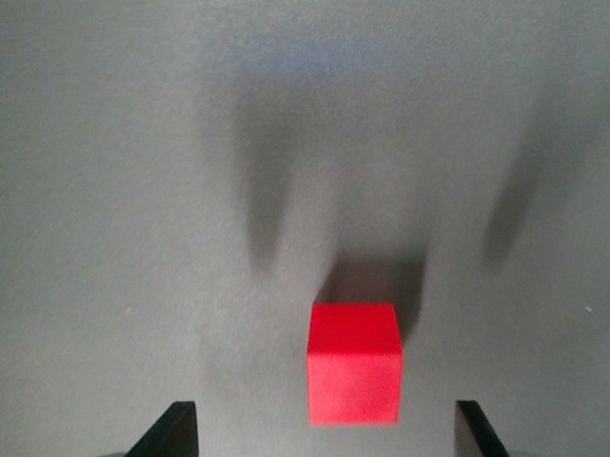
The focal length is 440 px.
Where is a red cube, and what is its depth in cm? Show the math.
Pixel: (354, 345)
Edge pixels: (355, 304), (355, 423)
Apparent span = 423 − 304 = 119 px
Physical span ≈ 4.6 cm
Depth = focal length × physical span / apparent span = 440 × 4.6 / 119 = 17.0 cm
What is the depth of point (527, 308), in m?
0.18
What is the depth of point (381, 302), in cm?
18.3
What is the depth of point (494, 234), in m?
0.17
